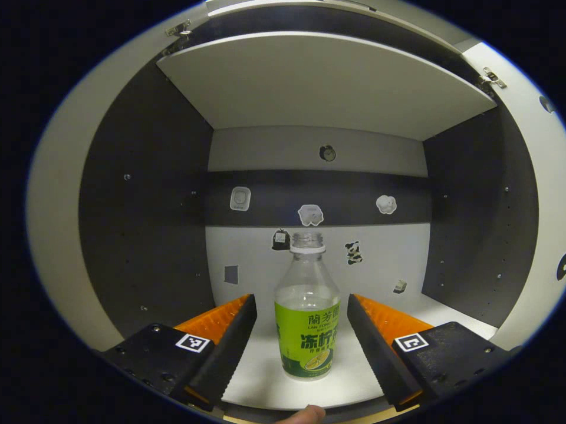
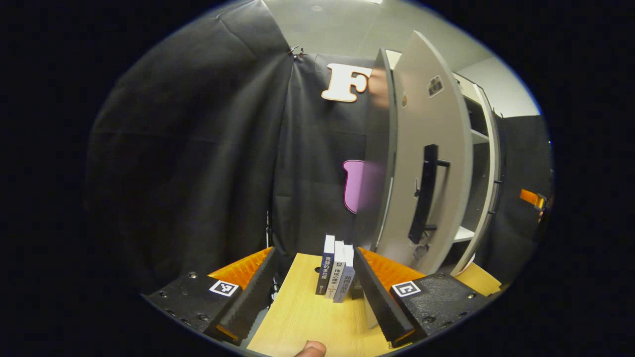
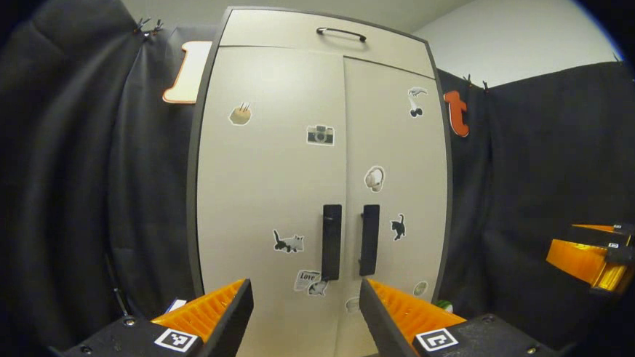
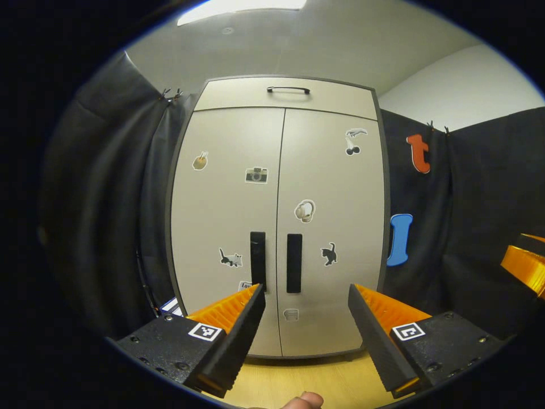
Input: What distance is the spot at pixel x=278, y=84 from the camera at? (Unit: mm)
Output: 408 mm.
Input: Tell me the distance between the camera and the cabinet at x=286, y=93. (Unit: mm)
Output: 404 mm.
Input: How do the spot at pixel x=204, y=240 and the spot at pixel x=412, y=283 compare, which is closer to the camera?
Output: The spot at pixel x=204, y=240.
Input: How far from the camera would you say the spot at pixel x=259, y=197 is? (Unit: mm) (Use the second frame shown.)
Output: 596 mm.
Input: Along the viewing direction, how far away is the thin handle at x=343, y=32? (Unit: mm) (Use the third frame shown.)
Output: 431 mm.
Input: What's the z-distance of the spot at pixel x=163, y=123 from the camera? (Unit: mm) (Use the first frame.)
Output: 181 mm.
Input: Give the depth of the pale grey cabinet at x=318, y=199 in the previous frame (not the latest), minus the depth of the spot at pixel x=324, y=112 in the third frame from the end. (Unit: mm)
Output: -330 mm.
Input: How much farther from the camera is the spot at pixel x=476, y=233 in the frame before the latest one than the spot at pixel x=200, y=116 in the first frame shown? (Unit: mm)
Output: 730 mm.
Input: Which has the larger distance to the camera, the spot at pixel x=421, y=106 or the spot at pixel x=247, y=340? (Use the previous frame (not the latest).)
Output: The spot at pixel x=421, y=106.
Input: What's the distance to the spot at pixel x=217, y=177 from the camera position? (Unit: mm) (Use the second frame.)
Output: 375 mm.
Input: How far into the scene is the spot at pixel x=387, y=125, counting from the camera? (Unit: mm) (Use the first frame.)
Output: 296 mm.
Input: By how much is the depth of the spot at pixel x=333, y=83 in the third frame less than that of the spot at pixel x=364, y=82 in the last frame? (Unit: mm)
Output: 1073 mm.
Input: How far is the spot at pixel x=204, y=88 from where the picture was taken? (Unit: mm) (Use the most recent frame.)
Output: 416 mm.
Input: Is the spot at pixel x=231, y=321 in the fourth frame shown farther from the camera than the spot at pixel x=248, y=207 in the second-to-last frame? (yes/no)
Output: No.
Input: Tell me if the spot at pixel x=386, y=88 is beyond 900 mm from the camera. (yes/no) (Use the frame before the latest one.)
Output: No.
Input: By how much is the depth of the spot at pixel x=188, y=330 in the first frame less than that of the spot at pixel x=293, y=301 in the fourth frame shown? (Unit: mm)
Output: 284 mm.
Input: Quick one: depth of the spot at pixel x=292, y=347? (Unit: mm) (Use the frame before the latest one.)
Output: 362 mm.
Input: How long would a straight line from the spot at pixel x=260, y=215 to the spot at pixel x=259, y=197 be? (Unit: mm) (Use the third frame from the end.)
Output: 86 mm.
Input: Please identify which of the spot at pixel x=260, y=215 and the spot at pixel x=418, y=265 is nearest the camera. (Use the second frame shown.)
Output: The spot at pixel x=418, y=265.
